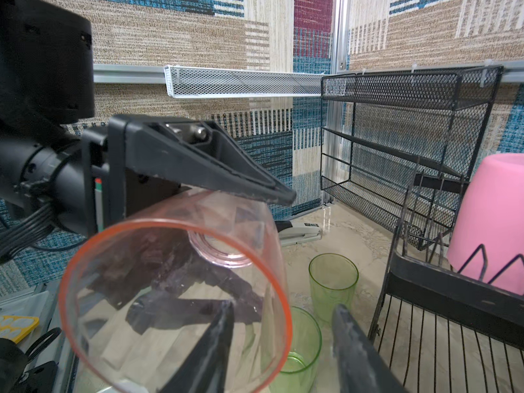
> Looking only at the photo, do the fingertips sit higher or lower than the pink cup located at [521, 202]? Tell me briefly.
The fingertips are lower in the photo.
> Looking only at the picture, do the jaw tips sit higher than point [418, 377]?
Yes.
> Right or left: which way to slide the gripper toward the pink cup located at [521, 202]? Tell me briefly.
right
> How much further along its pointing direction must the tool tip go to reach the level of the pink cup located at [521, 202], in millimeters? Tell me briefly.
It's 91 millimetres.
